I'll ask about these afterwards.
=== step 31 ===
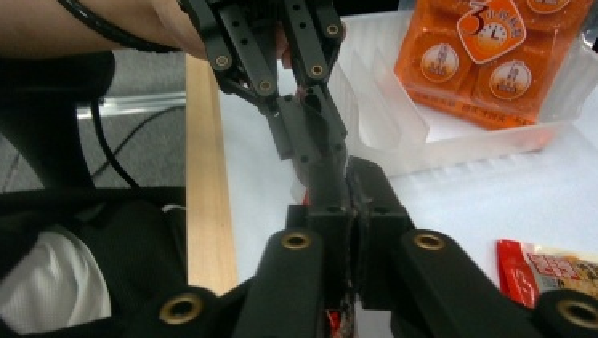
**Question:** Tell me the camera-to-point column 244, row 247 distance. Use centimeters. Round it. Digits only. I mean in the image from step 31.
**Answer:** 29

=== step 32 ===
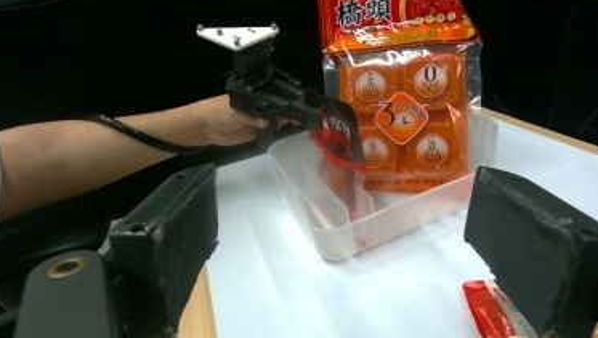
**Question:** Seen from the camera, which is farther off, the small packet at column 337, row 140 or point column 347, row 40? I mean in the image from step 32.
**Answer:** point column 347, row 40

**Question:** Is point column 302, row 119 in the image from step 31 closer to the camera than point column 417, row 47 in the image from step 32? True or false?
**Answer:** True.

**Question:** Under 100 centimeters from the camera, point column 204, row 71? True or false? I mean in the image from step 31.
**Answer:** True.

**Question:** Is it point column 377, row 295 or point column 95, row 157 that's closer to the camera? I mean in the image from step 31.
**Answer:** point column 377, row 295

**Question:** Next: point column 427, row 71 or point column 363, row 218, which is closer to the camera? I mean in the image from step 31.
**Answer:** point column 363, row 218

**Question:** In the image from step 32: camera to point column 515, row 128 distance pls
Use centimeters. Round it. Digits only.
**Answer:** 53

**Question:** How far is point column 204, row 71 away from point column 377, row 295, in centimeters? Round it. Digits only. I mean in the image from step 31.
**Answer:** 44

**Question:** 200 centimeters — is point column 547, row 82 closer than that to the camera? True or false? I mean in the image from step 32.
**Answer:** True.

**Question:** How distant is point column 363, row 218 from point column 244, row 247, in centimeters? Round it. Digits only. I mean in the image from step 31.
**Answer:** 22

